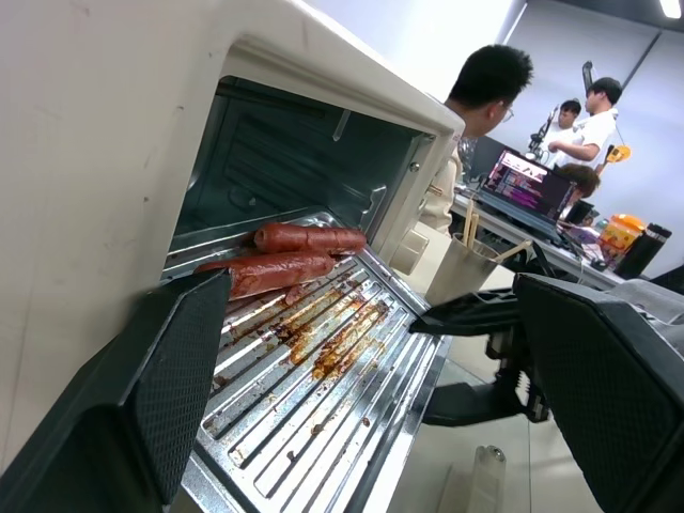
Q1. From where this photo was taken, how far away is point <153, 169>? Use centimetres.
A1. 8.5 centimeters

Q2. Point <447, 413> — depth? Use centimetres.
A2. 25.5 centimeters

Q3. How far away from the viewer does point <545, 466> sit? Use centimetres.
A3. 31.1 centimeters

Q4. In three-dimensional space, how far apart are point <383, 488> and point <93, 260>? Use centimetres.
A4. 15.3 centimeters

